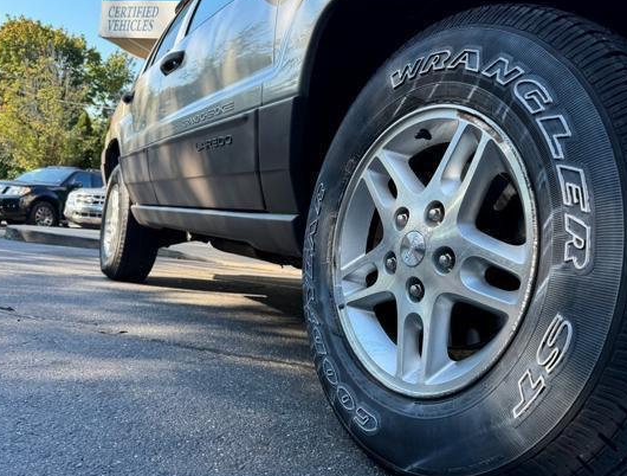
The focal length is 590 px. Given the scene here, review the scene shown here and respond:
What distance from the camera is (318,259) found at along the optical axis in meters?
1.73

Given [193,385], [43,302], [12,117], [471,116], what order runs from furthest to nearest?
[12,117] > [43,302] > [193,385] > [471,116]

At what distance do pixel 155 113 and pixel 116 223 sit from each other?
1406 mm

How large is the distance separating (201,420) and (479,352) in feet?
2.82

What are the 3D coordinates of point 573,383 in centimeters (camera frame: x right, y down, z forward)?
(47, 26, 106)

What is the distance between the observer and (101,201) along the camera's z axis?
471 inches

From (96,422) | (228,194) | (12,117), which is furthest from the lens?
(12,117)

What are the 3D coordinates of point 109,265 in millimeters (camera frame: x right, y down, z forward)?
(-1539, 210, 4476)

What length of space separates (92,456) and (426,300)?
92 centimetres

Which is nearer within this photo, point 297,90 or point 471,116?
point 471,116

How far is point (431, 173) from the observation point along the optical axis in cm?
169

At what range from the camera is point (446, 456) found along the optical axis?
122cm

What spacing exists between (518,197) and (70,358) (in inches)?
71.2

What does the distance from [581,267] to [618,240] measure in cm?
8

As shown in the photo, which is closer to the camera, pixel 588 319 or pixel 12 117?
pixel 588 319

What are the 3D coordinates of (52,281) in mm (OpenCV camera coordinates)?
(-1871, 310, 4263)

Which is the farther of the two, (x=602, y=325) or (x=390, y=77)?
(x=390, y=77)

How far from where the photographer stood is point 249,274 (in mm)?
6018

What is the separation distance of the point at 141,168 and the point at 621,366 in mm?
3209

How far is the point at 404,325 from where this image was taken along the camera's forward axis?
4.77 ft

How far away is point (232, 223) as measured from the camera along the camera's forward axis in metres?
2.53

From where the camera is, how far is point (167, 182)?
10.7ft

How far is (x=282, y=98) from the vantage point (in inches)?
79.2
